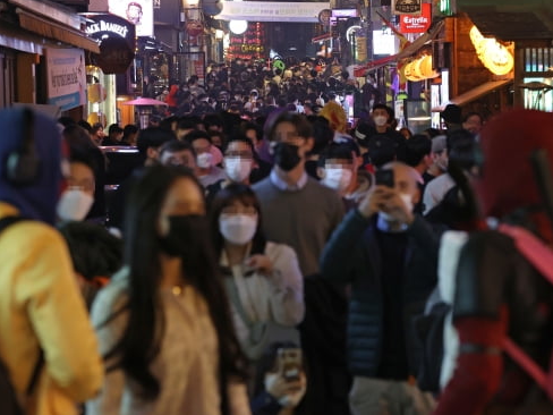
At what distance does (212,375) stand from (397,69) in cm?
3897

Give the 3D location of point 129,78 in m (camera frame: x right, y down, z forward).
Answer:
(-5.30, -4.65, 45.55)

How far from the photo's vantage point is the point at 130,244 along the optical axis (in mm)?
4290

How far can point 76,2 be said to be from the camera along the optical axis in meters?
26.0

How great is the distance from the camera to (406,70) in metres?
35.5

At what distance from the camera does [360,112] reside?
1372 inches

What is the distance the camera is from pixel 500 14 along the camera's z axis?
2050 centimetres

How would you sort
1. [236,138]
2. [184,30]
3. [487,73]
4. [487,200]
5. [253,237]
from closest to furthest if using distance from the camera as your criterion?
[487,200] → [253,237] → [236,138] → [487,73] → [184,30]

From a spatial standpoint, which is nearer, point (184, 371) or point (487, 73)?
point (184, 371)

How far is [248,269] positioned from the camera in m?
6.16

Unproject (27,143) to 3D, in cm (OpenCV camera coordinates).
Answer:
(-79, -20, 399)

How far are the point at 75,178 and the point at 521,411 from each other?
3097mm

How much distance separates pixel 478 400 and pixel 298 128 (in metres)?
4.81

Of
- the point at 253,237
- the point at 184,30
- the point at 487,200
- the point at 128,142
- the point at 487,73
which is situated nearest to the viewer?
the point at 487,200

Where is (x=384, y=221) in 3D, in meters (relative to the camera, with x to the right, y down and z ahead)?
(0.55, 0.07, 6.38)

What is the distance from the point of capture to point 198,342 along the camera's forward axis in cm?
430

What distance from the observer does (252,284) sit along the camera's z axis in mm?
6213

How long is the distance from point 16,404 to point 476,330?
4.83 ft

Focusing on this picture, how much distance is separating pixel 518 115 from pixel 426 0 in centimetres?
3356

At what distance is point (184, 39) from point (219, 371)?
74.6 m

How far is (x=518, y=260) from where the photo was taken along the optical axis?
3588mm

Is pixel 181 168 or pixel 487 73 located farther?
pixel 487 73

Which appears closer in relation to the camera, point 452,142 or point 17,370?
point 17,370
